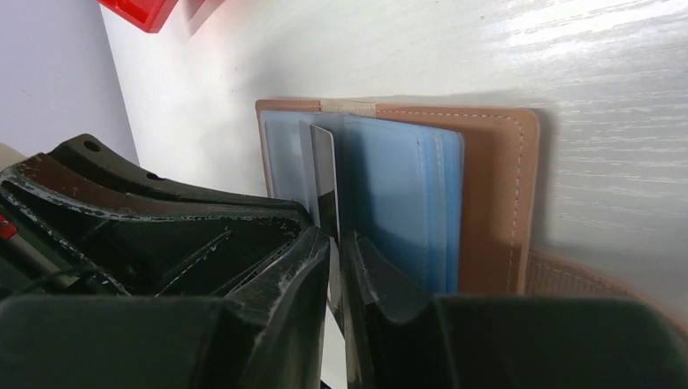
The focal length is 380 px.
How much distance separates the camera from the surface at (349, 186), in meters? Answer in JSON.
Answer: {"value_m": 0.15}
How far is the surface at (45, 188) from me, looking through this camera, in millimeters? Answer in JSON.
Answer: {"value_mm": 149}
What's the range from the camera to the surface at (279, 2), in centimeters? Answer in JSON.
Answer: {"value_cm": 18}
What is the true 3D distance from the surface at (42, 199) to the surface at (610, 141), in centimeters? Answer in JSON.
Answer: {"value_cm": 19}
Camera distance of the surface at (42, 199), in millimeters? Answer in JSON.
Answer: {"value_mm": 149}
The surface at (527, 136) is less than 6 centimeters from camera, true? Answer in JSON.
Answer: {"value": false}
